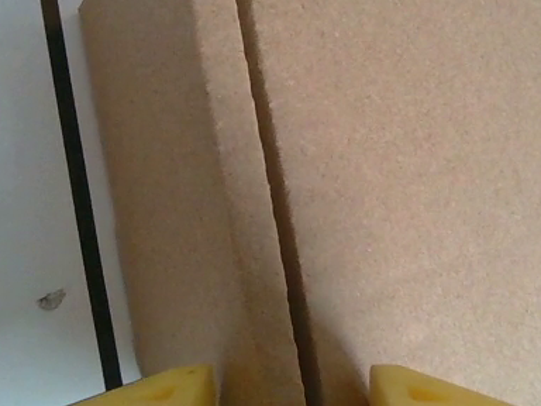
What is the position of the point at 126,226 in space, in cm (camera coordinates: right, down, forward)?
(-3.1, 0.5, 12.1)

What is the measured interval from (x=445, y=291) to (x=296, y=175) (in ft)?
0.14

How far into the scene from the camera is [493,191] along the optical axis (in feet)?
0.43

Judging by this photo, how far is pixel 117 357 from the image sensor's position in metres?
0.12

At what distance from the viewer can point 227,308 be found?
0.299 feet

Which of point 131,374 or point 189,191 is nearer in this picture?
point 189,191

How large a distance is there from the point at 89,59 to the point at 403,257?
0.267ft

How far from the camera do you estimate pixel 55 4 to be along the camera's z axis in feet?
0.41

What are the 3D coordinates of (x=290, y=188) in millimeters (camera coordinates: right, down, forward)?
(3, -2, 93)

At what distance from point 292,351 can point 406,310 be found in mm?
29

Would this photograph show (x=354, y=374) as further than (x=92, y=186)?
No

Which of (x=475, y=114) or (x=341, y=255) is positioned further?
(x=475, y=114)

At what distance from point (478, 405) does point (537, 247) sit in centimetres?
7.6

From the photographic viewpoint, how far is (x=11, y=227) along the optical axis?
11.2 cm

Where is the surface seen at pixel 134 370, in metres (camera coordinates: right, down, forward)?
(-0.030, 0.037, 0.125)

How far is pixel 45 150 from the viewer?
0.12 metres

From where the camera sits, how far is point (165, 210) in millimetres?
105

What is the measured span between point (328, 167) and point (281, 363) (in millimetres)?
34

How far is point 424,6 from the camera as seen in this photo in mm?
122

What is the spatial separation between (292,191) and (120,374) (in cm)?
6.1

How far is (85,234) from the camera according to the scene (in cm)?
12.2
